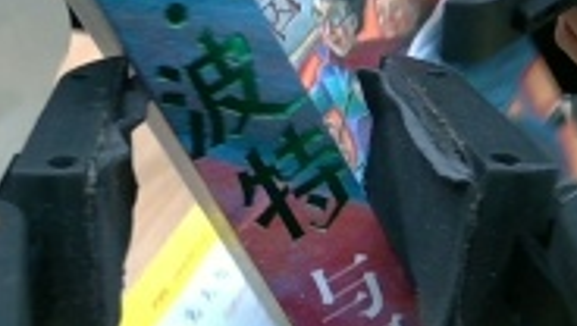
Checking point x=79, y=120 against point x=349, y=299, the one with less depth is point x=79, y=120.
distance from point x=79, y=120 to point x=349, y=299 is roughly 2.1 inches
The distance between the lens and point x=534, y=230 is 3.1 inches.
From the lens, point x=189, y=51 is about 4.0 inches away.
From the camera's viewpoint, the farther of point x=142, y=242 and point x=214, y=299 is point x=142, y=242.
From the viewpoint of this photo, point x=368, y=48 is 6.0 inches away.
